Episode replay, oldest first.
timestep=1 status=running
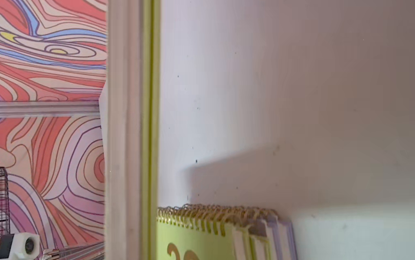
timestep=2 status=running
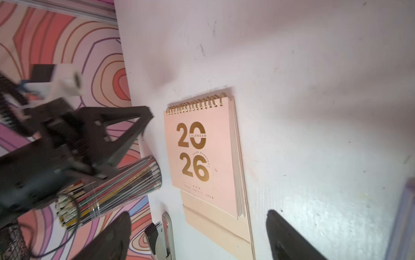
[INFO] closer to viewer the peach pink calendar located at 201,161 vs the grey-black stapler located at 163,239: the peach pink calendar
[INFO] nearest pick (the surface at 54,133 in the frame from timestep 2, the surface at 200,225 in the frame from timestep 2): the surface at 54,133 in the frame from timestep 2
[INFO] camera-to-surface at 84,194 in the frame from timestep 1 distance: 772 mm
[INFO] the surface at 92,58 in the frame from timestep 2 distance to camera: 428 mm
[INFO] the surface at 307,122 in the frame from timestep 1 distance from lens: 209 mm
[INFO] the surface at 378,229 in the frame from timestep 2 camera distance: 118 mm
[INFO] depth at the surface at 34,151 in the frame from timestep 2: 146 mm
